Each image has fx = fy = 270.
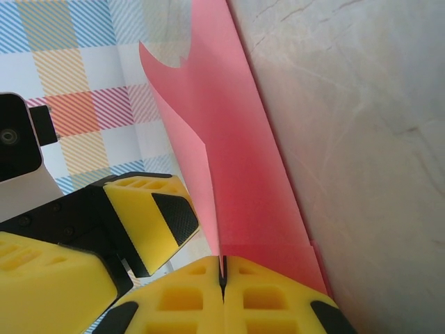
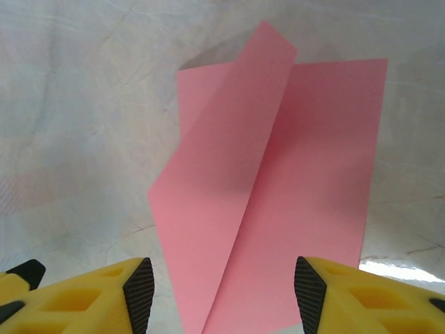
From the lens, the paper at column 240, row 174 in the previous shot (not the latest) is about 9.6 cm away.
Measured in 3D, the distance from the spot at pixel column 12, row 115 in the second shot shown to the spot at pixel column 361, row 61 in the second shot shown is 34.9 cm.
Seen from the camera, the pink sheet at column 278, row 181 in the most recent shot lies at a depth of 12.3 cm.
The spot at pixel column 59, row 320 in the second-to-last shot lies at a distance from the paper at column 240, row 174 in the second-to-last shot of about 7.1 cm.
